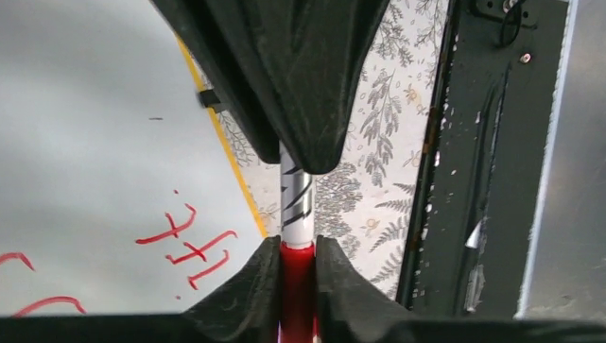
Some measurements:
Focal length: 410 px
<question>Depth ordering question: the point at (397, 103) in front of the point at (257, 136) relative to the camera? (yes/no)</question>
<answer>No</answer>
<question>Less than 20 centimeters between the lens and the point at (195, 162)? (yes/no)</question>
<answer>No</answer>
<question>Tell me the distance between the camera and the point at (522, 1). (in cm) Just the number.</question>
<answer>40.0</answer>
